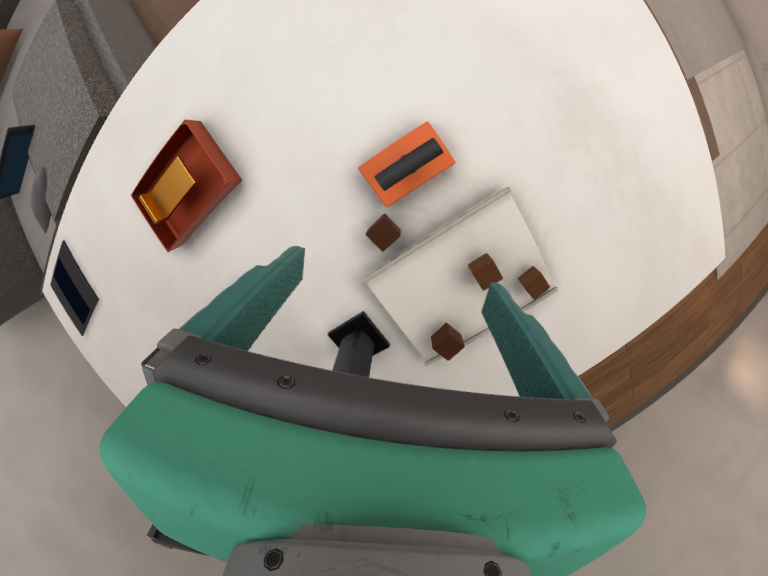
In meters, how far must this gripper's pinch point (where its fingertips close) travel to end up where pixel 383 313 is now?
0.241

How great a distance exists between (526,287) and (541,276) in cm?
2.4

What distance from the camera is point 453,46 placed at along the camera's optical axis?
0.295 metres

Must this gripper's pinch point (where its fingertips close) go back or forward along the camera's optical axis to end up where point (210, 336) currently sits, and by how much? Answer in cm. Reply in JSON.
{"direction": "back", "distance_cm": 11.2}

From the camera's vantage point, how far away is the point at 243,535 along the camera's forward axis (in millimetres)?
37

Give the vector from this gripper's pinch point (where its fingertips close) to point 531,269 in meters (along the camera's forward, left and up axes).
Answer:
(0.159, -0.183, 0.019)

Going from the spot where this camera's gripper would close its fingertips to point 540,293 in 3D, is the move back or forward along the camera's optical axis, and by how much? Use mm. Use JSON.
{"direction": "forward", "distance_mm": 149}

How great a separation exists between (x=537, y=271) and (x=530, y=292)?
0.092 ft

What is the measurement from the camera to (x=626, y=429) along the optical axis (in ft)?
4.965

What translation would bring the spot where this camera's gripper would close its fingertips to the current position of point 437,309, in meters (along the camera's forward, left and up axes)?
(0.204, -0.064, -0.034)

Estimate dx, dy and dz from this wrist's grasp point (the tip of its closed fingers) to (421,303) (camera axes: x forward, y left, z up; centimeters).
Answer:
(20.1, -4.2, -2.6)

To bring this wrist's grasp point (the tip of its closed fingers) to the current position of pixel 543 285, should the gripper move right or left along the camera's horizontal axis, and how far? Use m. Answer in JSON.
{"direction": "right", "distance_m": 0.194}

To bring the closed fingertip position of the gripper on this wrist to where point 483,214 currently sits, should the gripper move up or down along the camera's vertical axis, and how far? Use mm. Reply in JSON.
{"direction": "up", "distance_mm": 86}

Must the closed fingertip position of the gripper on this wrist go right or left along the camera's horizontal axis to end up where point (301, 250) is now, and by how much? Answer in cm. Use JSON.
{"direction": "left", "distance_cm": 6.2}

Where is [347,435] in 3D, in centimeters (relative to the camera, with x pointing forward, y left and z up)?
(6.1, 0.8, -3.2)

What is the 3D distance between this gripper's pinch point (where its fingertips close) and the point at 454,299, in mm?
215

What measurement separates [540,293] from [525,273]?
0.109ft

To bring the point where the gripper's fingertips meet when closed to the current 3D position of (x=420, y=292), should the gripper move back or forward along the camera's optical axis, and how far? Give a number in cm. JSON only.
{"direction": "forward", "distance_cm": 19.5}

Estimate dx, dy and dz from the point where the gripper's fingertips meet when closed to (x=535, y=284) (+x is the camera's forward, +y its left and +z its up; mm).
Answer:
(145, -182, -1)

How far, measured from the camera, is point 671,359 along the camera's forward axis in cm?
133.9
